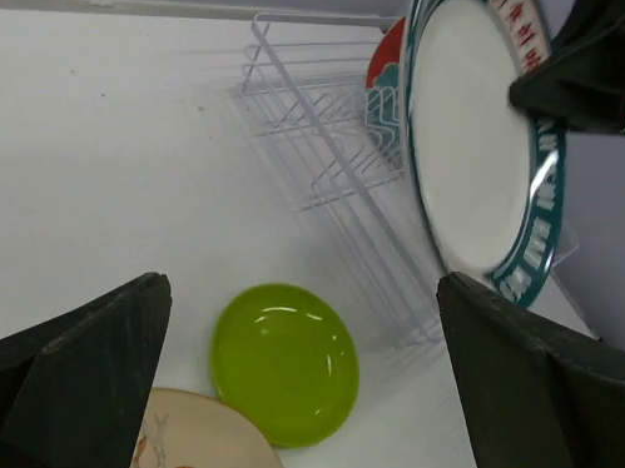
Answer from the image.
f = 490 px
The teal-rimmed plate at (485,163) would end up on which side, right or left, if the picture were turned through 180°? left
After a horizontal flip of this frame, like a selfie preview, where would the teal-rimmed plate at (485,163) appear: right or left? left
